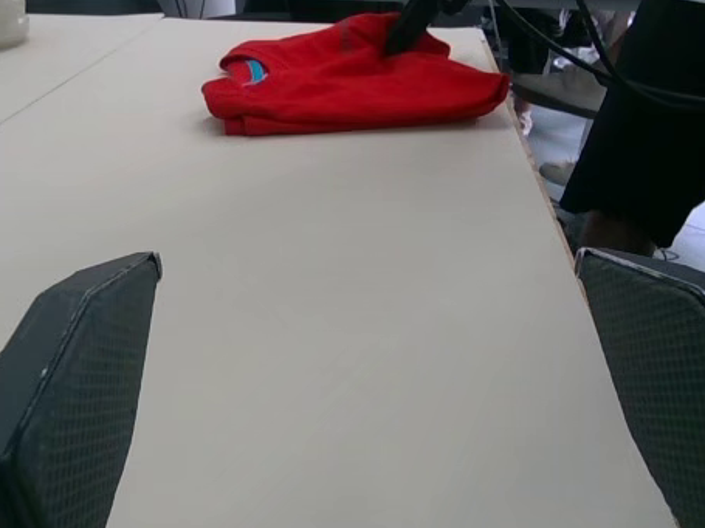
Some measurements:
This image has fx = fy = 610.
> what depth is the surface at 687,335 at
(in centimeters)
7.7 cm.
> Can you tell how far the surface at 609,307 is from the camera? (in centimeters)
9.6 cm.
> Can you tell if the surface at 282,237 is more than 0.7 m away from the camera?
No.
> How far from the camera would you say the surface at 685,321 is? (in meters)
0.078 m.
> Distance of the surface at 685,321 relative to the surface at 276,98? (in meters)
0.422 m.
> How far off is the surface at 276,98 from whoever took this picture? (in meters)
0.465 m.
